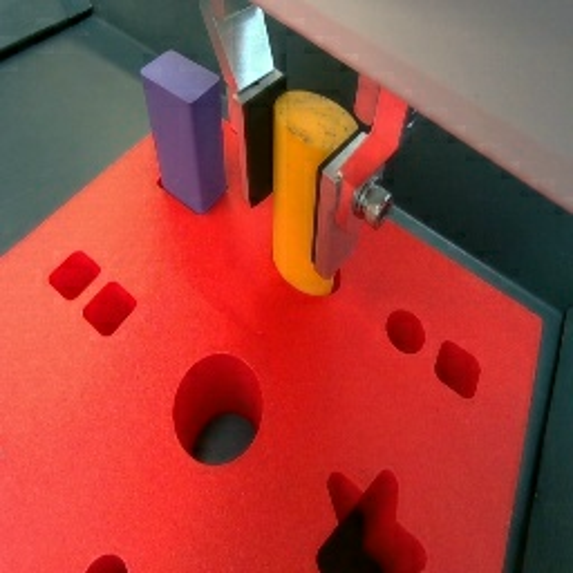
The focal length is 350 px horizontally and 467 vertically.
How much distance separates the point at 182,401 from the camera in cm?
14.9

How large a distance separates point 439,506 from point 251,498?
0.227 feet

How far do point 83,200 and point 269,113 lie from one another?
0.384ft

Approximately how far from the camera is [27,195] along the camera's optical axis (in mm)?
258

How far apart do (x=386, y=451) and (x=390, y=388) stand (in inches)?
0.82

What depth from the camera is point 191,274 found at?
0.557 ft

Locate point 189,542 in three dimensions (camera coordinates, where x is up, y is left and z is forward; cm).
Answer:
(-6.5, 3.1, 11.8)

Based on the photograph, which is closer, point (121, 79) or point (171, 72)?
point (171, 72)

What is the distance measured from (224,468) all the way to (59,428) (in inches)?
2.56

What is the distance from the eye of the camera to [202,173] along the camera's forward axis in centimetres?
17.5

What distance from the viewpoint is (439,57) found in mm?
62

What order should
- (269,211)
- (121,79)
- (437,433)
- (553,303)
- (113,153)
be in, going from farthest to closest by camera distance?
(121,79)
(113,153)
(553,303)
(269,211)
(437,433)

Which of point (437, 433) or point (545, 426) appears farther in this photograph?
point (545, 426)

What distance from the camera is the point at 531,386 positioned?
0.500ft

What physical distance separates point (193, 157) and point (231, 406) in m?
0.10

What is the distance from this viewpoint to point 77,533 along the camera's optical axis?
117 mm

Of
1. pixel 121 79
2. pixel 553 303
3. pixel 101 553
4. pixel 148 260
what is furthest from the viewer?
pixel 121 79

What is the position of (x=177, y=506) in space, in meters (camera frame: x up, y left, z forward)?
(-0.058, 0.036, 0.123)

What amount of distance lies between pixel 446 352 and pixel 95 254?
0.572 ft

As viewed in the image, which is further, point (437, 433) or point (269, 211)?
point (269, 211)

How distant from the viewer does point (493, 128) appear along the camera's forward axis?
0.202ft

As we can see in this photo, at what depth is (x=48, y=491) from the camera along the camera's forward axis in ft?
0.40

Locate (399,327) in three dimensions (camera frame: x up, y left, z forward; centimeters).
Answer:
(-1.6, -5.9, 17.4)
